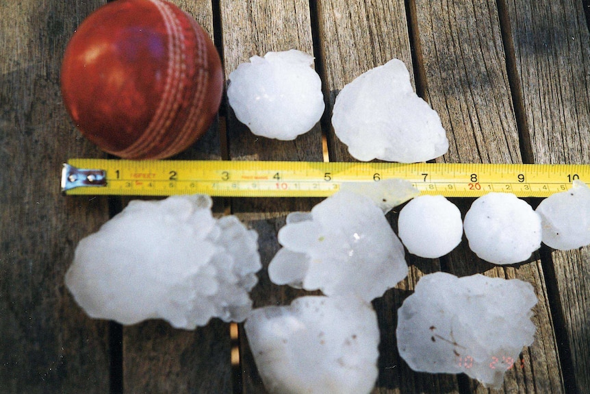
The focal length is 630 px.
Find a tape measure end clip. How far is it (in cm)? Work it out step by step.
Pixel: (81, 177)
Edge pixels: (61, 177), (106, 177)
Apparent size = 106 − 61 = 45 px
Actual size ≈ 2.2 cm
Depth = focal length × actual size / apparent size = 630 × 2.2 / 45 = 30.8 cm
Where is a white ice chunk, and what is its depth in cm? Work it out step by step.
Pixel: (166, 264)
Edge pixels: (66, 273), (259, 259)
Apparent size = √((259 − 66)² + (273 − 259)²) = 194 px
Actual size ≈ 8.7 cm
Depth = focal length × actual size / apparent size = 630 × 8.7 / 194 = 28.3 cm
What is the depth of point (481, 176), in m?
0.340
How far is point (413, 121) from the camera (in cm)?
32.3
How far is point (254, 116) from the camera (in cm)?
31.5
